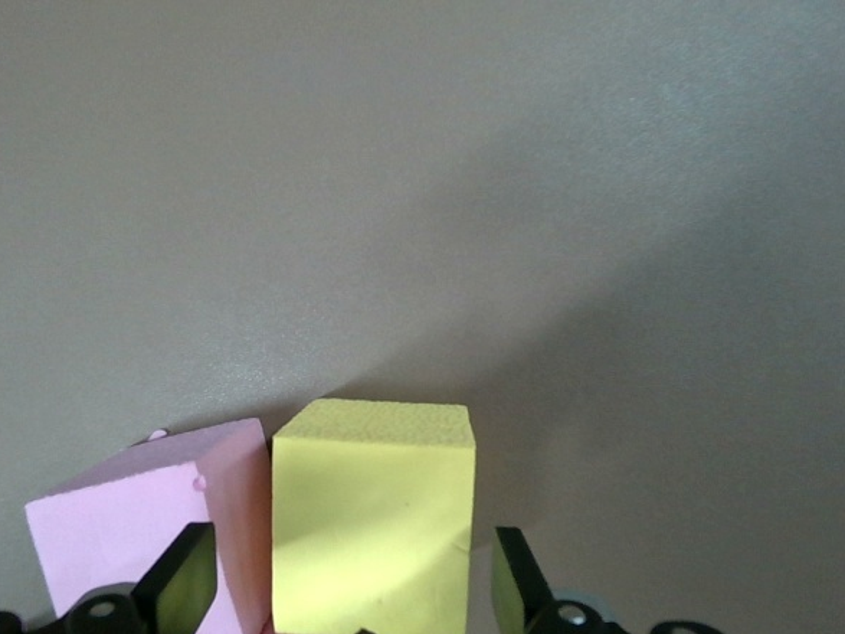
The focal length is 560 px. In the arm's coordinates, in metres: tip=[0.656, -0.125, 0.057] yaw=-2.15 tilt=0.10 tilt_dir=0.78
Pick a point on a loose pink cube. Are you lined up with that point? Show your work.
Loose pink cube: pixel (153, 525)
Where the gripper would land: (355, 558)
Offset right in the picture ≈ -0.063 m
Offset up in the picture ≈ 0.009 m
Picture right, in the arm's axes = (cos(yaw), sin(yaw)) = (cos(-2.15), sin(-2.15)) = (-0.547, -0.837)
Picture up, in the arm's axes = (-sin(yaw), cos(yaw)) = (0.837, -0.547)
Move = offset right × picture right + offset up × picture up = -0.063 × (-0.547, -0.837) + 0.009 × (0.837, -0.547) = (0.042, 0.048) m
New position = tip + move = (0.656, -0.125) + (0.042, 0.048) = (0.698, -0.077) m
Distance to move = √(0.042² + 0.048²) = 0.064 m
Lined up (within 0.02 m)? 0.064 ≥ 0.02, so no
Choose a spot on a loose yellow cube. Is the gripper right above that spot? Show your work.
Loose yellow cube: pixel (372, 522)
Where the gripper would land: (355, 558)
Offset right in the picture ≈ 0.005 m
Offset up in the picture ≈ 0.012 m
Picture right, in the arm's axes = (cos(yaw), sin(yaw)) = (cos(-2.15), sin(-2.15)) = (-0.547, -0.837)
Picture up, in the arm's axes = (-sin(yaw), cos(yaw)) = (0.837, -0.547)
Move = offset right × picture right + offset up × picture up = 0.005 × (-0.547, -0.837) + 0.012 × (0.837, -0.547) = (0.007, -0.011) m
New position = tip + move = (0.656, -0.125) + (0.007, -0.011) = (0.663, -0.136) m
Distance to move = √(0.007² + (-0.011)²) = 0.013 m
Lined up (within 0.02 m)? 0.013 < 0.02, so yes
